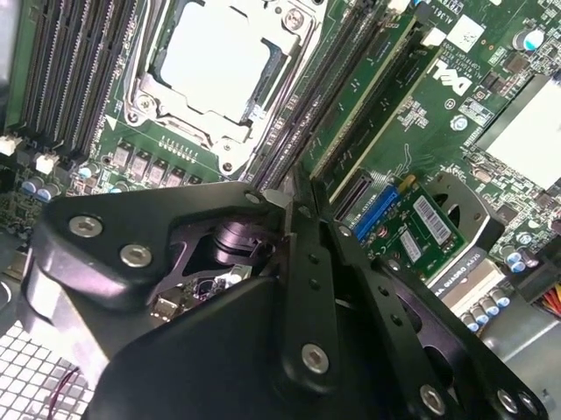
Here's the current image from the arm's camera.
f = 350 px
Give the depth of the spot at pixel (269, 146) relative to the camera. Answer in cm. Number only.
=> 18.7
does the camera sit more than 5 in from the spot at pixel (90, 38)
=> Yes.
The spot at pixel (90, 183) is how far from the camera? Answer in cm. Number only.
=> 20.3
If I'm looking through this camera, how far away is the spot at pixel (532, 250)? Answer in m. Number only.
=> 0.212
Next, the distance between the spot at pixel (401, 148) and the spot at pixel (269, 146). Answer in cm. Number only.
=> 7.1
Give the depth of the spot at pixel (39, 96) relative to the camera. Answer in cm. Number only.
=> 17.9
